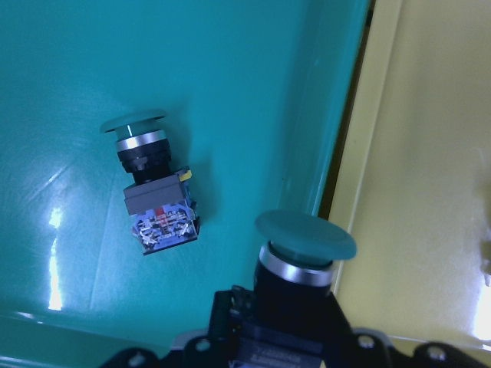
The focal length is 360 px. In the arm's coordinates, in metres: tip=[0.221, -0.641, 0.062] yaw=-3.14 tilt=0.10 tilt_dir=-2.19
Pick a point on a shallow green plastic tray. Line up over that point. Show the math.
Shallow green plastic tray: pixel (248, 77)
Going straight down, the gripper lands at: (273, 312)
Error right in the image ≈ -0.006 m
Error up in the image ≈ 0.121 m
Image right, in the arm's axes = (cos(yaw), sin(yaw)) = (cos(-3.14), sin(-3.14)) = (-1.000, -0.002)
Image up, in the arm's axes = (-sin(yaw), cos(yaw)) = (0.002, -1.000)
Move = error right × image right + error up × image up = -0.006 × (-1.000, -0.002) + 0.121 × (0.002, -1.000) = (0.006, -0.121) m
New position = tip + move = (0.221, -0.641) + (0.006, -0.121) = (0.227, -0.762) m
Length of the move = √(0.006² + (-0.121)²) = 0.121 m
Lined up to begin with (within 0.02 m)? 0.121 ≥ 0.02, so no
